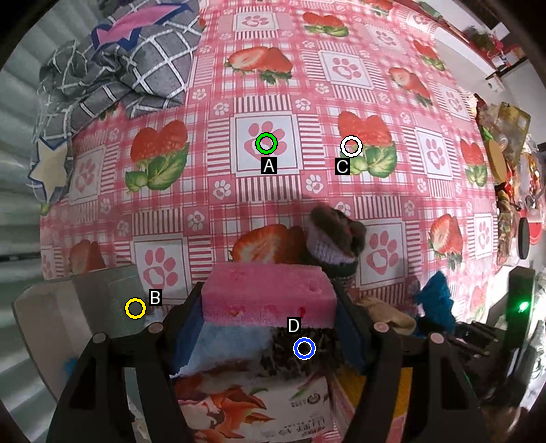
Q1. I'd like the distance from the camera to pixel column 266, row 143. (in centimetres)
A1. The distance between the lens and pixel column 266, row 143 is 20.5 centimeters.

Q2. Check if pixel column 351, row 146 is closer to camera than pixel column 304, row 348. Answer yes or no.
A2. no

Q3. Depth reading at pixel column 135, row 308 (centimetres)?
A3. The distance between the lens and pixel column 135, row 308 is 17.0 centimeters.

